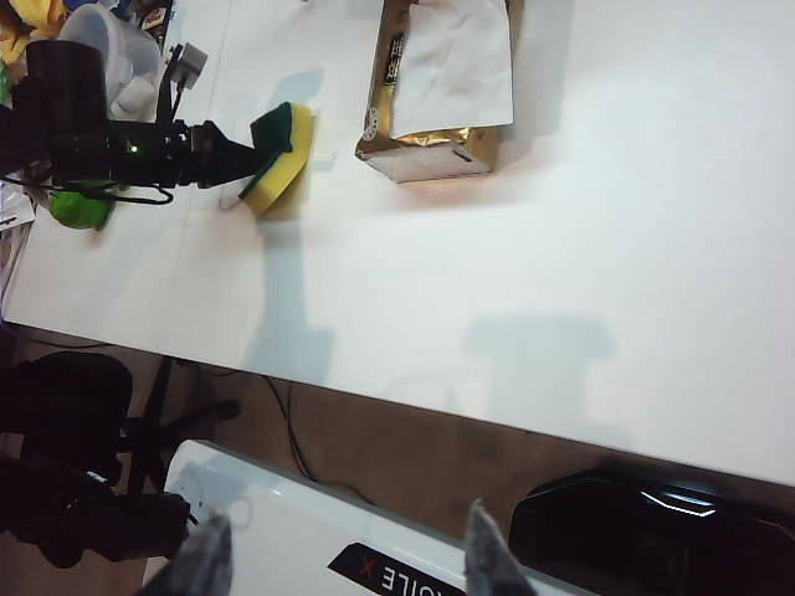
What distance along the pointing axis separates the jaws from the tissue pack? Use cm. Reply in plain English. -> 32.0 centimeters or so.
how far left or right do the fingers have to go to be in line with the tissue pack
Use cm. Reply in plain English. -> I'd say 3.4 centimeters right.
